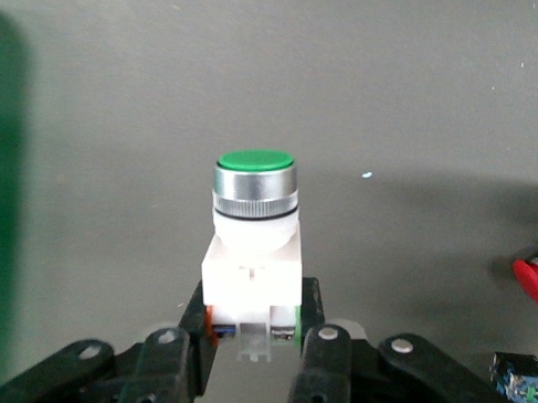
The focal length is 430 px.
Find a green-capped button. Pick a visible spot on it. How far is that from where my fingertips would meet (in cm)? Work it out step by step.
Where the fingertips would meet: pixel (259, 322), depth ≈ 16.4 cm
Green-capped button: pixel (242, 160), depth ≈ 13.7 cm
Ahead = object depth − fingertip depth = 13.7 − 16.4 = -2.7 cm
Right of the fingertips ≈ -0.4 cm
Down from the fingertips ≈ -6.2 cm
Straight-line distance = √(ahead² + right² + down²) = √((-2.7)² + (-0.4)² + (-6.2)²) = 6.8 cm
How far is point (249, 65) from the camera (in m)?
0.30
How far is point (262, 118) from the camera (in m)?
0.30
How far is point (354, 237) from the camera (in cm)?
31.9
